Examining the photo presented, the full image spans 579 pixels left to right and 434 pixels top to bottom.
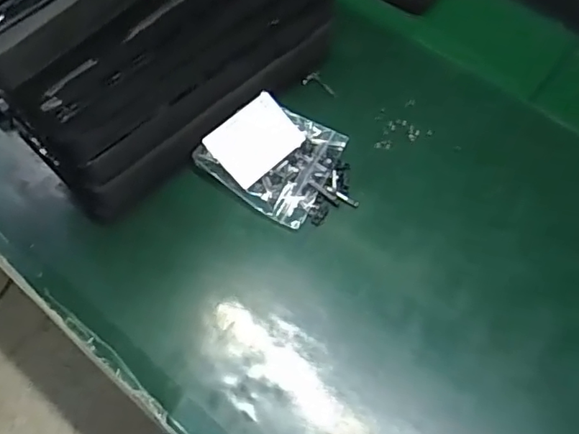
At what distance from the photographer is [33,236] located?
0.440 meters

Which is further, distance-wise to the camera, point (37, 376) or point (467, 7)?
point (37, 376)

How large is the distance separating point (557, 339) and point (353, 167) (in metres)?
0.197

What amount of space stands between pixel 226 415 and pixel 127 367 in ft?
0.256

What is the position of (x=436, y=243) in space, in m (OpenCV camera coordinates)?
(0.112, 0.021, 0.430)

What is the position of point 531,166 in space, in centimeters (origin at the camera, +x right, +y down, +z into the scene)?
(19.6, -4.1, 45.8)

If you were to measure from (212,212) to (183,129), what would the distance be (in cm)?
6.7

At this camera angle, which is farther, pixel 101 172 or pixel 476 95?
pixel 476 95

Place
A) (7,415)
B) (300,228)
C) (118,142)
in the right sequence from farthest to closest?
(7,415) > (300,228) > (118,142)

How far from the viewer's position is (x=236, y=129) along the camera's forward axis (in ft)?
1.452

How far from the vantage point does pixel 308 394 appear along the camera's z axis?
0.381 metres

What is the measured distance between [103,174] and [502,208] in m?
0.300

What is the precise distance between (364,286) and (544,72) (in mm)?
272

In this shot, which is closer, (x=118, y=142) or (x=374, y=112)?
(x=118, y=142)

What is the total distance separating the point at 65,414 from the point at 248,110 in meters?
0.870

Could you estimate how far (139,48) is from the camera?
0.347 m

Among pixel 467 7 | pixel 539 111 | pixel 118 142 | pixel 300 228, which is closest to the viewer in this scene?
pixel 118 142

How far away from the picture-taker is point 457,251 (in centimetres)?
42.7

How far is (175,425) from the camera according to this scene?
0.374 meters

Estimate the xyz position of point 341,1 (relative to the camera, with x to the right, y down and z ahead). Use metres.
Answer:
(0.050, -0.209, 0.545)

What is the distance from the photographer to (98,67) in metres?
0.329

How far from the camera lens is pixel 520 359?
0.386 metres

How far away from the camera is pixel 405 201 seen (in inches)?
17.60
